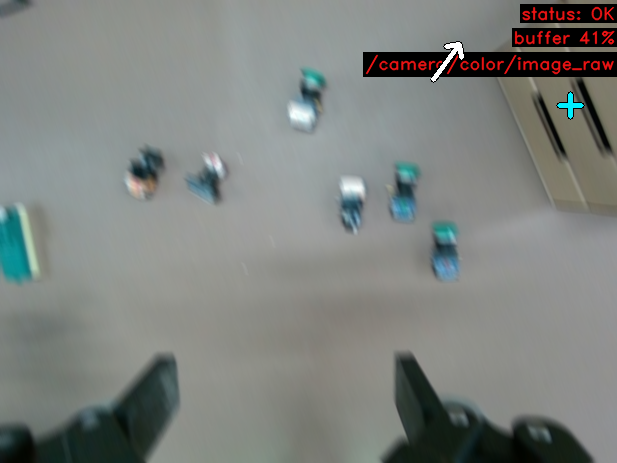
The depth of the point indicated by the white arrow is 54.6cm.
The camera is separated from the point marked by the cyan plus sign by 42.3cm.
